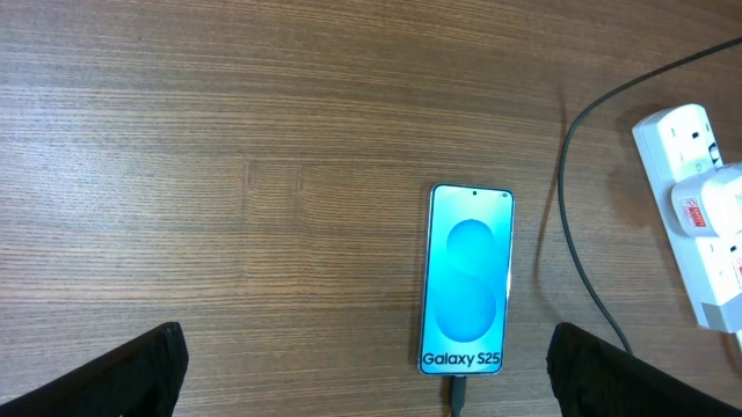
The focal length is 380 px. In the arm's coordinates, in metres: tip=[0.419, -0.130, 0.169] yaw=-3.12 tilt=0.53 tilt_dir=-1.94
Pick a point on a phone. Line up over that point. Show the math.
Phone: at (472, 210)
Going straight down, the gripper lands at: (314, 263)
Gap right in the image ~ 0.119 m
Gap up in the image ~ 0.040 m
Image right, in the arm's axes = (cos(yaw), sin(yaw)) = (cos(-3.12), sin(-3.12)) = (-1.000, -0.022)
Image up, in the arm's axes = (-sin(yaw), cos(yaw)) = (0.022, -1.000)
Move = gap right * image right + gap up * image up = 0.119 * (-1.000, -0.022) + 0.040 * (0.022, -1.000) = (-0.118, -0.043) m
Goal = tip + move = (0.419, -0.130) + (-0.118, -0.043) = (0.301, -0.173) m
Distance to move = sqrt((-0.118)**2 + (-0.043)**2) = 0.126 m
Lined up already (within 0.02 m)? 0.126 >= 0.02, so no
